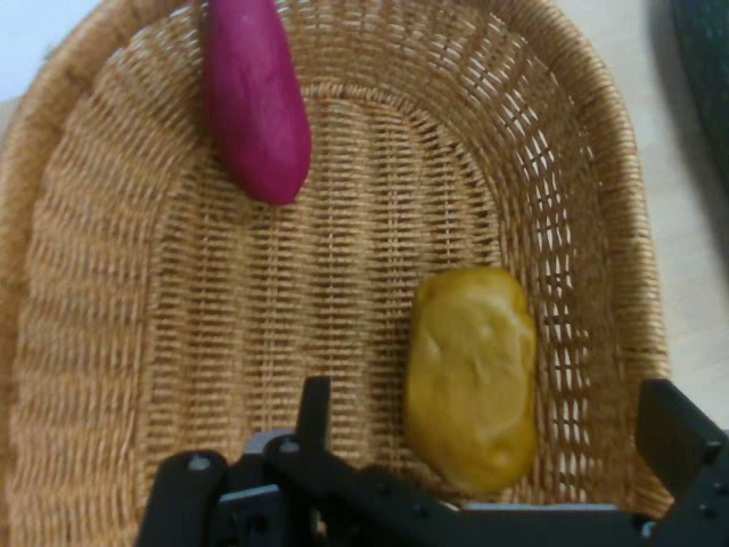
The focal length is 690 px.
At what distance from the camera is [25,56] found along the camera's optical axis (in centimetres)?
39.0

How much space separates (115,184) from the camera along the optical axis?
0.336 meters

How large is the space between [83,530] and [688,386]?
0.900 feet

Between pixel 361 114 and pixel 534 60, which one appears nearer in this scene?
pixel 534 60

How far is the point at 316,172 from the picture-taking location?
35.4 centimetres

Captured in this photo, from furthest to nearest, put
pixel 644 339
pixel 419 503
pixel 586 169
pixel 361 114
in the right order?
pixel 361 114, pixel 586 169, pixel 644 339, pixel 419 503

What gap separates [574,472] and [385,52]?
220mm

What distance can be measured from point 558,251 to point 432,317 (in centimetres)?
7.1

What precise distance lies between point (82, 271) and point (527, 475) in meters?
0.220

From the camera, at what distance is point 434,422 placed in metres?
0.271

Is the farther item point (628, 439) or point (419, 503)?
point (628, 439)

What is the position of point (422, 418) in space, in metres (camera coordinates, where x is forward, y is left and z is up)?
(0.273, -0.022, -0.058)

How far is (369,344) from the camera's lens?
32.9cm

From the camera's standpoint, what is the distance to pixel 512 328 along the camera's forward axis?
0.911 feet

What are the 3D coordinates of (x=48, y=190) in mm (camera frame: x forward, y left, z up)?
(306, 139, 36)

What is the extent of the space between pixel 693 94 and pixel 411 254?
164mm

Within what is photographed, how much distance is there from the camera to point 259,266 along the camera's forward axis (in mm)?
342

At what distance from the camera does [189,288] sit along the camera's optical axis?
0.339 meters

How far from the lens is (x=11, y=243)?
0.929ft

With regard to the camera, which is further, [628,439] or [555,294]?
[555,294]

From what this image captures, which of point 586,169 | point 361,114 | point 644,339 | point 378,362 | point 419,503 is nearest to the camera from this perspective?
point 419,503

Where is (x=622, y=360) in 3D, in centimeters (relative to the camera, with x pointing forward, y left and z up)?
(26.5, -9.8, -3.4)

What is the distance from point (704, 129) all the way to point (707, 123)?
0.045 feet
